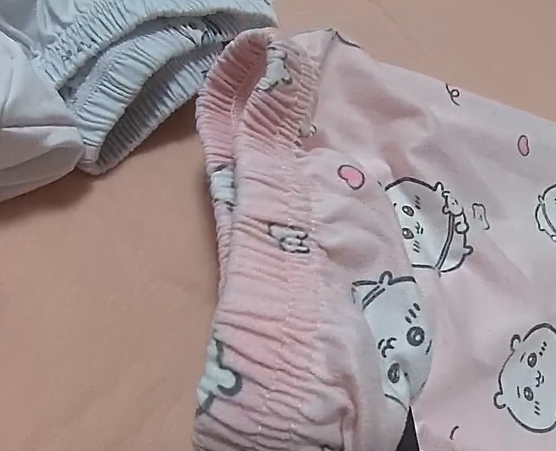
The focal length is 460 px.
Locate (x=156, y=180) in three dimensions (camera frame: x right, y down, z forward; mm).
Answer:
(-48, -19, 177)

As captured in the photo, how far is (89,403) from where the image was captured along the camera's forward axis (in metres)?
0.131

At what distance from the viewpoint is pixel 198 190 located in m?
0.179

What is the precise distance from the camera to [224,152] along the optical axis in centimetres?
13.3

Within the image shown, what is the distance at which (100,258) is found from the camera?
0.157 meters

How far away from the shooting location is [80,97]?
15.7cm

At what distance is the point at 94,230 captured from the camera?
162 millimetres

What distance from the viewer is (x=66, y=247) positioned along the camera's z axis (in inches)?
6.16

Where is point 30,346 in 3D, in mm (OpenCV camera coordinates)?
(-86, 36, 136)

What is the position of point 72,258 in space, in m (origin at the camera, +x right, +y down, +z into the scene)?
(-0.075, 0.009, 0.155)

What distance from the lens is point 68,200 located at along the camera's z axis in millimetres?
166

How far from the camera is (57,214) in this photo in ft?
0.533
